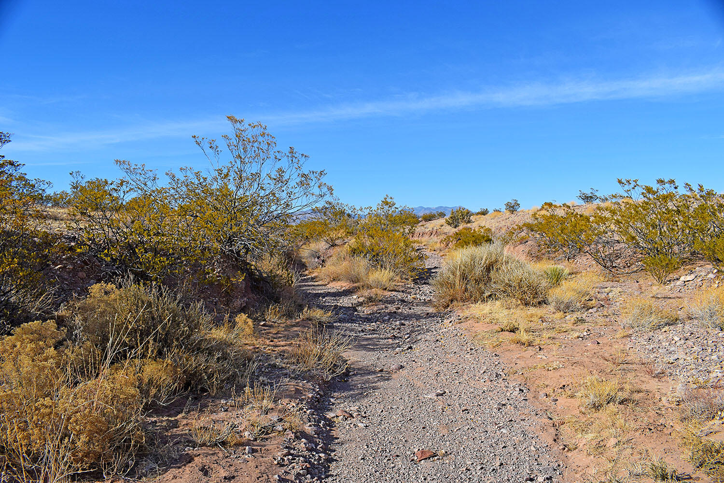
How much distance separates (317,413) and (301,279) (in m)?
9.40

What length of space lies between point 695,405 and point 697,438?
62 centimetres

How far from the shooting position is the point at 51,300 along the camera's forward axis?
5324mm

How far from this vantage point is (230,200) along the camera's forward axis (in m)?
7.96

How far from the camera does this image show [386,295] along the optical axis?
10.6m

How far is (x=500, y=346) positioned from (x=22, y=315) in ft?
22.1

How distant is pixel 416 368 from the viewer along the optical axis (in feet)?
19.6

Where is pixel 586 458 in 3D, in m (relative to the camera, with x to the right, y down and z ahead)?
(1.93, 1.86, 3.38)

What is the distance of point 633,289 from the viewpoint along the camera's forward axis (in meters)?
8.39

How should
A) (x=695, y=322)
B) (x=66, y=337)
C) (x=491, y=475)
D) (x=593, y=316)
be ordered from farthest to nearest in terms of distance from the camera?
(x=593, y=316)
(x=695, y=322)
(x=66, y=337)
(x=491, y=475)

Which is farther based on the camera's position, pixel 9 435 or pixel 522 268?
pixel 522 268

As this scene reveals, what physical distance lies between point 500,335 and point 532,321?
82cm

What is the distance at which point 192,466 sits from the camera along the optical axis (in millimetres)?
3074

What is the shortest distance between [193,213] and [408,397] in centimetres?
524

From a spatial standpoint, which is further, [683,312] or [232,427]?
[683,312]

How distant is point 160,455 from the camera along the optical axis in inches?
123

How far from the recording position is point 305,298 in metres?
10.4

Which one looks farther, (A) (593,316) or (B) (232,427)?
(A) (593,316)

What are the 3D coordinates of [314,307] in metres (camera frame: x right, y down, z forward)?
(-1.08, 1.52, 9.02)

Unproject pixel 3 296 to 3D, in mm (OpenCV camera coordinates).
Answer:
(-4487, 685, 4918)

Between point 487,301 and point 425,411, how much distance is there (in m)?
4.74

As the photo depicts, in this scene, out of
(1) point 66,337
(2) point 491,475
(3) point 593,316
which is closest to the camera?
(2) point 491,475

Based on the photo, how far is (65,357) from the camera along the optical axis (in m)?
3.85
